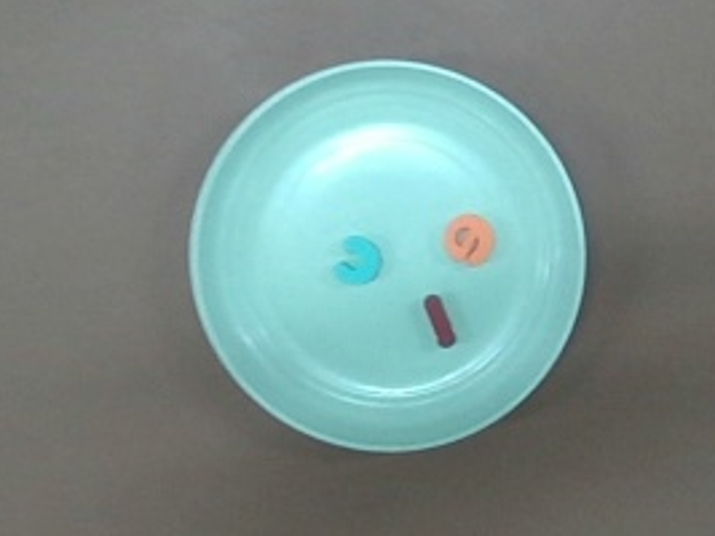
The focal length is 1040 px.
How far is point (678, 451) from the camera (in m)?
0.555
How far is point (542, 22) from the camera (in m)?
0.530
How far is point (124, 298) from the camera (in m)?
0.553
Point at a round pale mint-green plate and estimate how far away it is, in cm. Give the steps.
Position in the image: (330, 253)
Opposite edges: (191, 257), (585, 257)
Size in pixels = 585 - 191 = 394 px
True size: about 19.8 cm
Depth = focal length * true size / size in pixels = 1040 * 19.8 / 394 = 52.3 cm
